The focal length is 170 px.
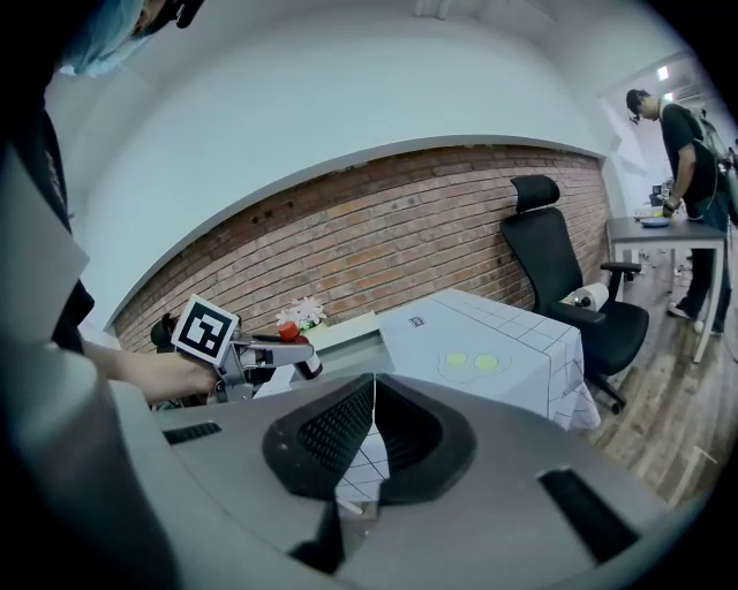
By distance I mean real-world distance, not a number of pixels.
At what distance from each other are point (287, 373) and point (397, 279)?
592 millimetres

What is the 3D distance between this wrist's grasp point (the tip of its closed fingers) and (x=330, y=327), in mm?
511

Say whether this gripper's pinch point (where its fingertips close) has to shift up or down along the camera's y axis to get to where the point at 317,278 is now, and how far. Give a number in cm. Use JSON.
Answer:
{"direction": "up", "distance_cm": 11.5}

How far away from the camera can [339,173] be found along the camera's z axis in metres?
0.714

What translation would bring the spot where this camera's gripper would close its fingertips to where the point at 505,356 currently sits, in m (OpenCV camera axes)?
(0.270, 0.075, 0.174)

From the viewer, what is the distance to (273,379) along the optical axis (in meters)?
0.490

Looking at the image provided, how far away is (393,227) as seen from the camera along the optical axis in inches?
30.25

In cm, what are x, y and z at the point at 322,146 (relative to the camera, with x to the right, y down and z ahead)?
(-19.7, -58.0, 56.6)

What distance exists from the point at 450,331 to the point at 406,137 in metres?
0.763

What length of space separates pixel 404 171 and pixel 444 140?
0.242m

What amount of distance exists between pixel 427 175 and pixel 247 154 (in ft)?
2.720

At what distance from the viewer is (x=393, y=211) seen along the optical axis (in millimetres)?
757

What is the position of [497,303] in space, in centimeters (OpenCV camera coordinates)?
(40.2, 3.8, 48.5)

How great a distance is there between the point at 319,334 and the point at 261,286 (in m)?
0.462

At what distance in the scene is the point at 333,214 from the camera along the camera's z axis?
2.445 feet

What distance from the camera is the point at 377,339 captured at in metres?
0.496

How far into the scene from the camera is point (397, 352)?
1.482 feet

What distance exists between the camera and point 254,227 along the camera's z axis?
73.0 centimetres

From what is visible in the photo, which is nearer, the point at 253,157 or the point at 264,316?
the point at 253,157

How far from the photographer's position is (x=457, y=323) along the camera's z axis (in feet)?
1.577

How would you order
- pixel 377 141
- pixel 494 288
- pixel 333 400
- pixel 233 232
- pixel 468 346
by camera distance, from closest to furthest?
pixel 333 400 < pixel 468 346 < pixel 377 141 < pixel 233 232 < pixel 494 288

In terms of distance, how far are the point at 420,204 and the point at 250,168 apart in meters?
0.771

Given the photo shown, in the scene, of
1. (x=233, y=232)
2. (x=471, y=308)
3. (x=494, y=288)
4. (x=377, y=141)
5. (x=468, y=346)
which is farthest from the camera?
(x=494, y=288)

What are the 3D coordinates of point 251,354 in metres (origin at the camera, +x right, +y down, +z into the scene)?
(-0.161, 0.084, 0.200)

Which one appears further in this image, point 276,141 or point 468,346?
point 276,141

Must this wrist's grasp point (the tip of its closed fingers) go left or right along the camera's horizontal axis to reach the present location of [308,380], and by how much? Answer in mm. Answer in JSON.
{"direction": "left", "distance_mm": 104}

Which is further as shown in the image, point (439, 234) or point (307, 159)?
point (439, 234)
